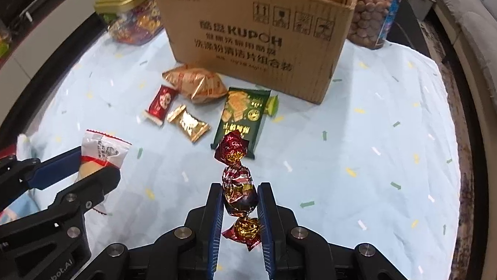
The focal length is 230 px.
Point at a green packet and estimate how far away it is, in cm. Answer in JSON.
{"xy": [243, 110], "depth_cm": 27.1}
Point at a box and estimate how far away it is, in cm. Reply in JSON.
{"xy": [264, 17], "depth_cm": 21.0}
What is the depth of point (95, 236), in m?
0.21
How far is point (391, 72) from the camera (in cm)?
31.9
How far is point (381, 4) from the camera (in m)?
0.28
